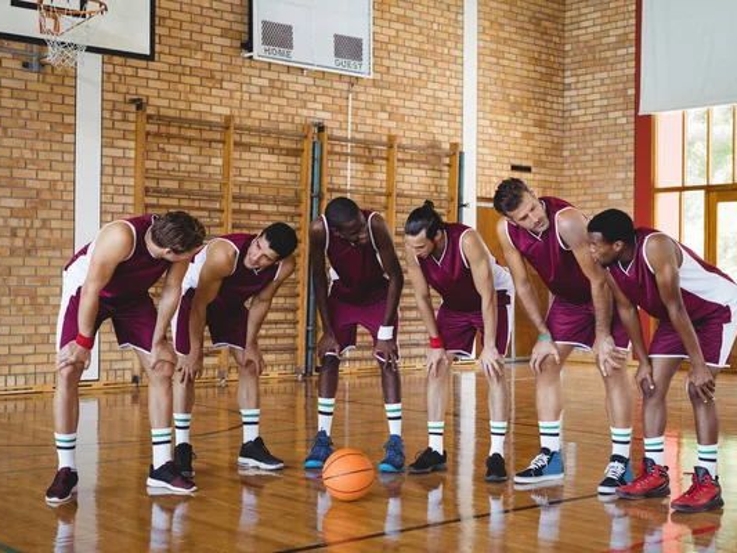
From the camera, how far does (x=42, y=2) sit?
343 inches

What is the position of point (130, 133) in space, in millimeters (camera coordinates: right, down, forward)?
(-2280, -1372, 9817)

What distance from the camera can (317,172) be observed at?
11099 mm

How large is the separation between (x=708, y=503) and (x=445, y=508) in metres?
1.14

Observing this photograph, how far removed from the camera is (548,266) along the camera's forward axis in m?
4.88

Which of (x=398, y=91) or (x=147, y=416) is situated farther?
(x=398, y=91)

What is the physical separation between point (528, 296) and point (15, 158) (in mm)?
5858

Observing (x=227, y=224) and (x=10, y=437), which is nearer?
(x=10, y=437)

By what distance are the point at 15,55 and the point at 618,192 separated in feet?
25.0

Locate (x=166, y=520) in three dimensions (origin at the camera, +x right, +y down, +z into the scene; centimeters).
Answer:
(-83, 101, 423)

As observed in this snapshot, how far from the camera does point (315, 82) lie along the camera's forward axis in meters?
11.3

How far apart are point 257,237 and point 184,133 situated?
5433 mm

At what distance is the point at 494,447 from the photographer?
17.0 ft

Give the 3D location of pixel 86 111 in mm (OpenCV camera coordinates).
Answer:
(-2623, -1536, 9523)

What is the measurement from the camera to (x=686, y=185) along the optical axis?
12.6 meters

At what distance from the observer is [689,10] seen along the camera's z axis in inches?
478

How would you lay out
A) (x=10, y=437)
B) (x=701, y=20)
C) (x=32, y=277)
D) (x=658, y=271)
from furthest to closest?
1. (x=701, y=20)
2. (x=32, y=277)
3. (x=10, y=437)
4. (x=658, y=271)

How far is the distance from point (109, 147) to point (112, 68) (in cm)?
75

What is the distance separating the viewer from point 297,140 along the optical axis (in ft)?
36.5

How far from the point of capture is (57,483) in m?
4.56

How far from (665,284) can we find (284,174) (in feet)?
23.5

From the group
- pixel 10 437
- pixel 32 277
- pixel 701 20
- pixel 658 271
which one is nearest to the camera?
pixel 658 271

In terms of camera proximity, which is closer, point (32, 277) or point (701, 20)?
point (32, 277)
